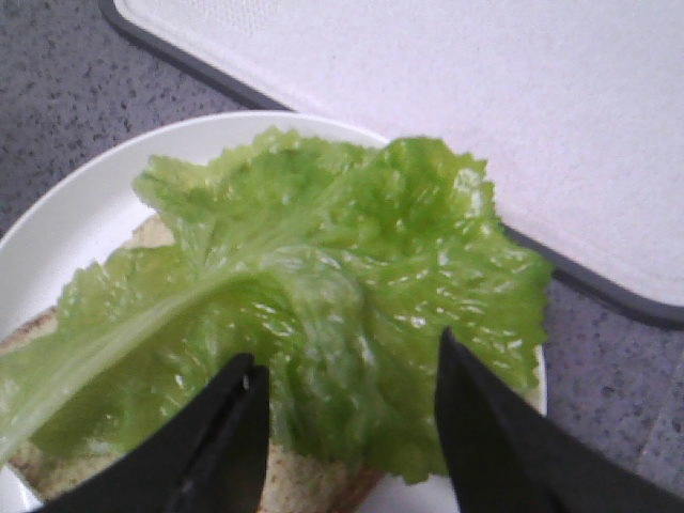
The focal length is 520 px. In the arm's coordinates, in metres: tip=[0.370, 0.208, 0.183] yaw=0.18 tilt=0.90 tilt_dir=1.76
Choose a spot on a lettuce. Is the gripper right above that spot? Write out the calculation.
Lettuce: at (322, 257)
Where the gripper would land: (354, 410)
Offset right in the image ~ -0.007 m
Offset up in the image ~ 0.040 m
Image right, in the arm's axes = (cos(yaw), sin(yaw)) = (cos(0.18), sin(0.18)) = (0.984, 0.179)
Image up, in the arm's axes = (-sin(yaw), cos(yaw)) = (-0.179, 0.984)
Move = offset right * image right + offset up * image up = -0.007 * (0.984, 0.179) + 0.040 * (-0.179, 0.984) = (-0.014, 0.038) m
Goal = tip + move = (0.370, 0.208) + (-0.014, 0.038) = (0.356, 0.246) m
Length of the move = sqrt((-0.014)**2 + 0.038**2) = 0.040 m
Lined up (within 0.02 m)? 0.040 >= 0.02, so no
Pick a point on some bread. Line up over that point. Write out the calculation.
Bread: at (302, 485)
Where the gripper would land: (354, 410)
Offset right in the image ~ -0.014 m
Offset up in the image ~ -0.015 m
Image right, in the arm's axes = (cos(yaw), sin(yaw)) = (cos(0.18), sin(0.18)) = (0.984, 0.179)
Image up, in the arm's axes = (-sin(yaw), cos(yaw)) = (-0.179, 0.984)
Move = offset right * image right + offset up * image up = -0.014 * (0.984, 0.179) + (-0.015) * (-0.179, 0.984) = (-0.011, -0.017) m
Goal = tip + move = (0.370, 0.208) + (-0.011, -0.017) = (0.359, 0.191) m
Length of the move = sqrt((-0.011)**2 + (-0.017)**2) = 0.02025 m
Lined up before the move (within 0.02 m)? 0.02025 >= 0.02, so no
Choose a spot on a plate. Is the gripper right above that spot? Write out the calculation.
Plate: at (91, 213)
Where the gripper would land: (354, 410)
Offset right in the image ~ -0.095 m
Offset up in the image ~ 0.079 m
Image right, in the arm's axes = (cos(yaw), sin(yaw)) = (cos(0.18), sin(0.18)) = (0.984, 0.179)
Image up, in the arm's axes = (-sin(yaw), cos(yaw)) = (-0.179, 0.984)
Move = offset right * image right + offset up * image up = -0.095 * (0.984, 0.179) + 0.079 * (-0.179, 0.984) = (-0.108, 0.061) m
Goal = tip + move = (0.370, 0.208) + (-0.108, 0.061) = (0.262, 0.269) m
Length of the move = sqrt((-0.108)**2 + 0.061**2) = 0.124 m
Lined up (within 0.02 m)? 0.124 >= 0.02, so no
